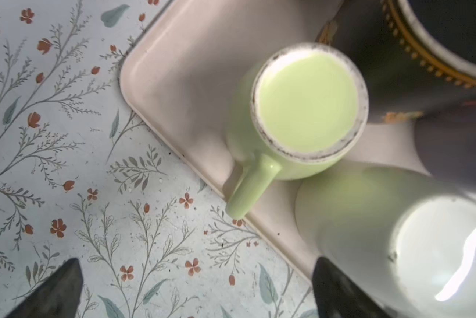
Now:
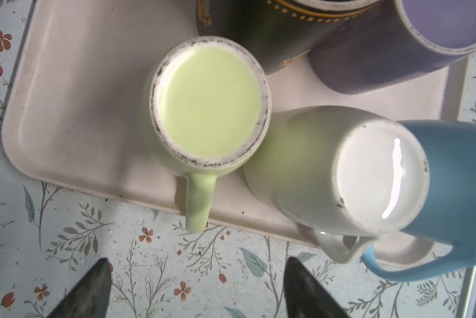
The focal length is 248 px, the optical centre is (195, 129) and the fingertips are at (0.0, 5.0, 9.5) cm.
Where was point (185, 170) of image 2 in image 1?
[257, 147]
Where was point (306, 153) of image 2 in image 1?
[373, 200]
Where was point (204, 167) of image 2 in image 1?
[277, 150]
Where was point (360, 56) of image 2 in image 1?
out of view
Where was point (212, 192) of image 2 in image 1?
[268, 182]
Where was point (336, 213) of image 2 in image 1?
[383, 266]
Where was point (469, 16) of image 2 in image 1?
out of view
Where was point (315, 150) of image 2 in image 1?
[384, 201]
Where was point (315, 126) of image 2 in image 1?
[394, 181]
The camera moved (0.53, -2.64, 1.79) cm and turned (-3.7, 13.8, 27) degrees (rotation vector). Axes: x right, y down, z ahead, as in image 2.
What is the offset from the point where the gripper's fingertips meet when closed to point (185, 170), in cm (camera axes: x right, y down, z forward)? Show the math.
Match in image 1: (257, 147)
Lens distortion: small
Corrected for the turn = (257, 147) rotated by (3.7, -13.8, -27) degrees = (196, 116)
Parallax in y = 116 − 170 = -54 px
Pixels from centre = 116 − 129 = -13 px
Depth = (focal length × move down − pixels from centre × move ahead) / parallax = (248 × (-2.64) − (-13) × 1.79) / (-54) = (-654.72 − (-23.27)) / (-54) = -631.45 / (-54) = 11.7 cm
Right of the camera = (x − centre x) × depth / focal length = (185 − 195) × 11.7 / 248 = -0.5 cm
Down from the camera = (y − centre y) × depth / focal length = (170 − 129) × 11.7 / 248 = 1.9 cm
From the fingertips = (right, down, depth) − fingertips = (-0.5, 1.9, 11.7) − (0.0, 5.0, 9.5) = (-0.5, -3.1, 2.2) cm
Between the fingers? no
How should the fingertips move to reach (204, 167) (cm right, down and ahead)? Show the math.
Match in image 1: (277, 150)
Lens distortion: small
Corrected for the turn = (277, 150) rotated by (3.7, -13.8, -27) degrees = (213, 110)
Parallax in y = 110 − 167 = -57 px
Pixels from centre = 110 − 129 = -19 px
Depth = (focal length × move down − pixels from centre × move ahead) / parallax = (248 × (-2.64) − (-19) × 1.79) / (-57) = (-654.72 − (-34.01)) / (-57) = -620.71 / (-57) = 10.9 cm
Right of the camera ≈ 0.4 cm
Down from the camera ≈ 1.5 cm
From the fingertips = (right, down, depth) − fingertips = (0.4, 1.5, 10.9) − (0.0, 5.0, 9.5) = (0.4, -3.5, 1.4) cm
Between the fingers? no
